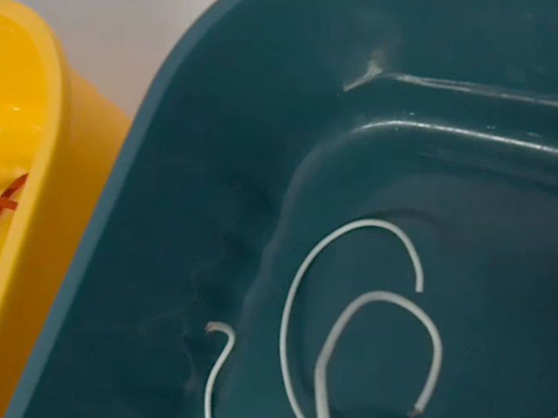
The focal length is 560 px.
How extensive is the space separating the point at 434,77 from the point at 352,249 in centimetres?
5.5

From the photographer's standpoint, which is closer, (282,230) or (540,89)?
(540,89)

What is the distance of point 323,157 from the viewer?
0.607 ft

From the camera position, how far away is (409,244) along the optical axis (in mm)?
167

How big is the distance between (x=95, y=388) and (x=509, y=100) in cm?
13.0

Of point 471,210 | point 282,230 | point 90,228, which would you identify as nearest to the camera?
point 90,228

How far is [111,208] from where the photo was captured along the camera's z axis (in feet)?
0.455

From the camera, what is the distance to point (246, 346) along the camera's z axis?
0.181 metres

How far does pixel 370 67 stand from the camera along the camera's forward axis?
159 millimetres

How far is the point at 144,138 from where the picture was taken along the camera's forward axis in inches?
5.54

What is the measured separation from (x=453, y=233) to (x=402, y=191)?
0.020 m

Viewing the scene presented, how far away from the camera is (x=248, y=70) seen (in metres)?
0.154

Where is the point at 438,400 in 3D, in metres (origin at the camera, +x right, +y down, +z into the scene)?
(0.045, 0.050, 0.152)

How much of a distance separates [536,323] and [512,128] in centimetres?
5.2

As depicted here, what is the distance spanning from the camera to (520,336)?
5.82 inches

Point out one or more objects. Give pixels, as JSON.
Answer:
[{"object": "white cable", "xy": [320, 405]}]

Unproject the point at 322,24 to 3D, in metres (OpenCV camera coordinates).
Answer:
(0.012, -0.045, 0.147)

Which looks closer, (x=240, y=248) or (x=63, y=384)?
(x=63, y=384)
